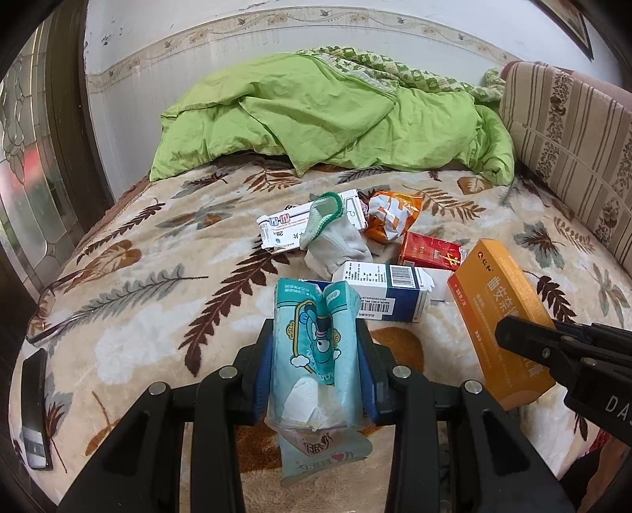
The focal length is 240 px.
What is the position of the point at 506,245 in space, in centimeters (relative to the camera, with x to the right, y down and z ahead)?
(29.2, -2.7, 28.5)

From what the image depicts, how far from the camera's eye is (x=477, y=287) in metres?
0.13

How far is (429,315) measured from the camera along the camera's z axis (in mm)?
208

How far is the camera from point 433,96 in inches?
21.03

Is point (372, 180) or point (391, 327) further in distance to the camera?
point (372, 180)

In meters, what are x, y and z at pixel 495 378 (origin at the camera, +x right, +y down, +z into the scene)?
(0.110, 0.070, 0.105)

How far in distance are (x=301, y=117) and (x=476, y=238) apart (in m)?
0.42

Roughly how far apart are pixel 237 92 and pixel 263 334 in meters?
0.56

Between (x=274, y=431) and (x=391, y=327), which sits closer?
(x=274, y=431)

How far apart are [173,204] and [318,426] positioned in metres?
0.50

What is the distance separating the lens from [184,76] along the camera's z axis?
596 mm

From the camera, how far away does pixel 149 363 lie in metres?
0.17

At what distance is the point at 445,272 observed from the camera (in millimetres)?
216

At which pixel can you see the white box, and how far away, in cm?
(284, 229), 27.6 cm

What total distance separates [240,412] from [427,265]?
0.774 feet

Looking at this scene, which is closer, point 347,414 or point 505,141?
point 347,414

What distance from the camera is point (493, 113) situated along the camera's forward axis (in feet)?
1.65

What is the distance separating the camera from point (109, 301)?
22.4cm
